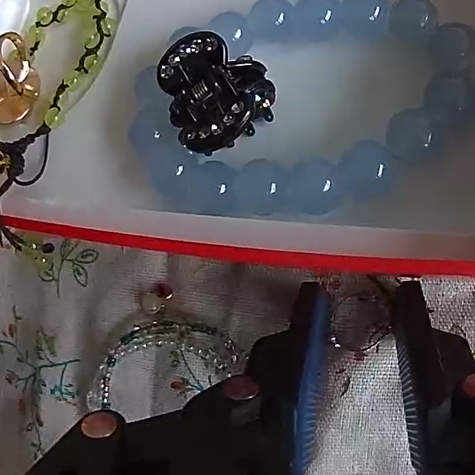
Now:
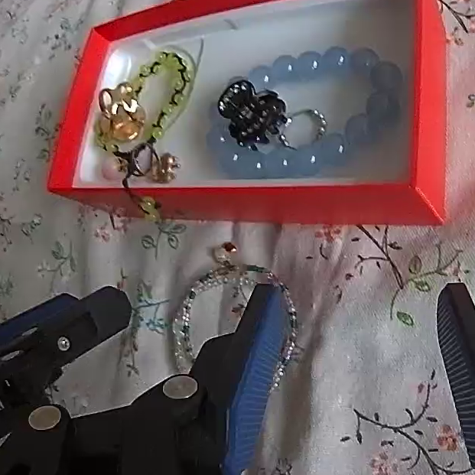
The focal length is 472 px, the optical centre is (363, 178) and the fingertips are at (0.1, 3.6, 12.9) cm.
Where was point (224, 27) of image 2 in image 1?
out of view
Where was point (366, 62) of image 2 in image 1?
[419, 20]
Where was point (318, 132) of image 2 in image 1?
[335, 137]
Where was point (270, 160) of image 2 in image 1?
[245, 181]
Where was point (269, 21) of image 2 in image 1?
out of view
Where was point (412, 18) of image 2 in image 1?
out of view
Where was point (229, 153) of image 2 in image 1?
[168, 161]
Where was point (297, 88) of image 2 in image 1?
[293, 56]
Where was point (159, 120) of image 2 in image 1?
[57, 96]
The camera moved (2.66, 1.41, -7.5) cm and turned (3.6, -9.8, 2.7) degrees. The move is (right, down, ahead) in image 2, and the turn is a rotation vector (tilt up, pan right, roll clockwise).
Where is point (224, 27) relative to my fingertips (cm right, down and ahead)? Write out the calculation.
Same point in image 1: out of view, so can't triangulate
Estimated depth ≈ 20.5 cm
Right of the camera ≈ -6.5 cm
Down from the camera ≈ -7.0 cm
From the fingertips = (right, down, depth) − fingertips = (-6.5, -7.0, 20.5) − (0.1, 3.6, 12.9) = (-6.6, -10.6, 7.6) cm
Between the fingers? no
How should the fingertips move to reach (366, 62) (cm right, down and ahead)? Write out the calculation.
Same point in image 1: (419, 20)
Lens distortion: small
With the camera's turn undone = (419, 20) rotated by (-3.6, 9.8, -2.7) degrees = (494, 43)
Disparity in x = 494 − 366 = 128 px
Pixels from centre = 494 − 363 = 131 px
Depth = (focal length × move right − pixels from centre × move ahead) ÷ disparity = (472 × 2.66 − 131 × (-7.5)) ÷ 128 = (1255.52 − (-982.5)) ÷ 128 = 2238.02 ÷ 128 = 17.5 cm
Right of the camera = (x − centre x) × depth ÷ focal length = (366 − 363) × 17.5 ÷ 472 = 0.1 cm
Down from the camera = (y − centre y) × depth ÷ focal length = (62 − 178) × 17.5 ÷ 472 = -4.3 cm
From the fingertips = (right, down, depth) − fingertips = (0.1, -4.3, 17.5) − (0.1, 3.6, 12.9) = (0.0, -7.9, 4.6) cm
Between the fingers? no
